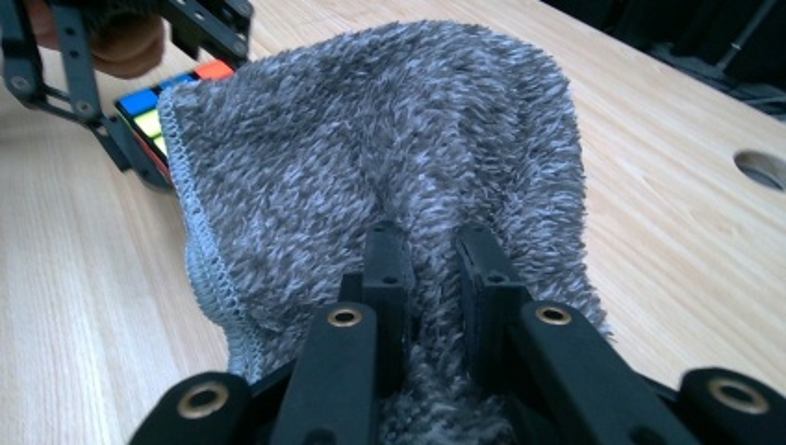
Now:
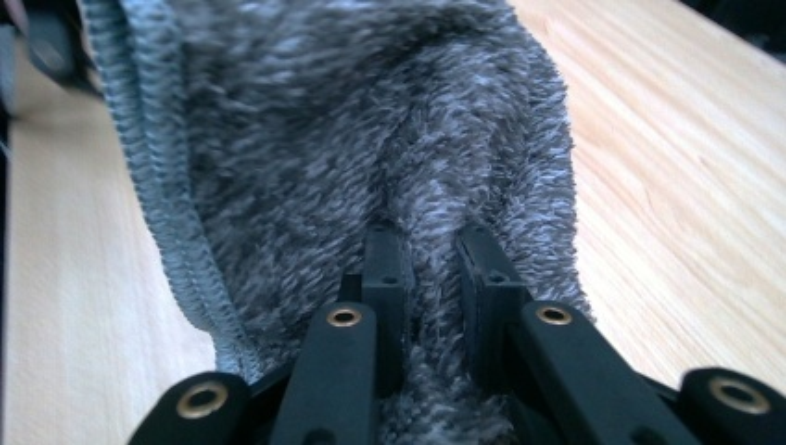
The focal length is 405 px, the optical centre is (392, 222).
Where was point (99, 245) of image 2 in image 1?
[43, 231]
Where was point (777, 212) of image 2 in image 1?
[627, 157]
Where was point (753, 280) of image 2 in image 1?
[606, 208]
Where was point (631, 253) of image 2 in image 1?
hidden
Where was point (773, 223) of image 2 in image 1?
[624, 165]
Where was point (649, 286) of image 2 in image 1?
hidden
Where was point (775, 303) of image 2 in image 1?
[622, 222]
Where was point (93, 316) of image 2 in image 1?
[40, 286]
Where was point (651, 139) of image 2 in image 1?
hidden
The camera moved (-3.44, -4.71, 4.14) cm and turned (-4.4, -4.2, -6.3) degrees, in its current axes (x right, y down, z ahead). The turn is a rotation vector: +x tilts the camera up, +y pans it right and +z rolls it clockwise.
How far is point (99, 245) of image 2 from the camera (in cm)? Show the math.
Match in image 1: (43, 231)
Lens distortion: small
With the camera's turn undone = (43, 231) rotated by (4.4, 4.2, 6.3) degrees = (93, 165)
Parallax in y = 165 − 245 = -80 px
Pixels from centre = 165 − 222 = -57 px
Depth = (focal length × move down − pixels from centre × move ahead) ÷ parallax = (405 × (-4.71) − (-57) × 4.14) ÷ (-80) = (-1907.55 − (-235.98)) ÷ (-80) = -1671.57 ÷ (-80) = 20.9 cm
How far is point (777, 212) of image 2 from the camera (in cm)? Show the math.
Match in image 1: (627, 157)
Lens distortion: small
With the camera's turn undone = (627, 157) rotated by (4.4, 4.2, 6.3) degrees = (680, 150)
Parallax in x = 680 − 777 = -97 px
Pixels from centre = 680 − 392 = 288 px
Depth = (focal length × move right − pixels from centre × move ahead) ÷ parallax = (405 × (-3.44) − 288 × 4.14) ÷ (-97) = (-1393.2 − 1192.32) ÷ (-97) = -2585.52 ÷ (-97) = 26.7 cm
